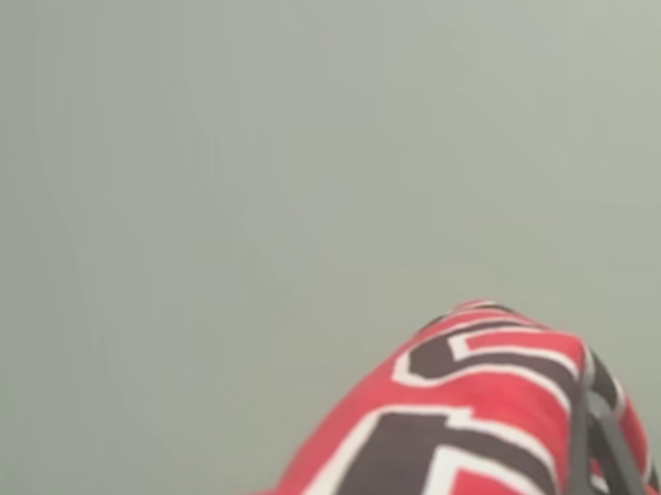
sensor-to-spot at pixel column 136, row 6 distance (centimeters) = 61.9
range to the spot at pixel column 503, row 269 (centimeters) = 71.5
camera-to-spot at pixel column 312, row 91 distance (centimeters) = 65.2
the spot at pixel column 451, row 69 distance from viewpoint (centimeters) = 66.7
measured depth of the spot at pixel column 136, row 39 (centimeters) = 62.3
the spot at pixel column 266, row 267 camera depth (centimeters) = 67.4
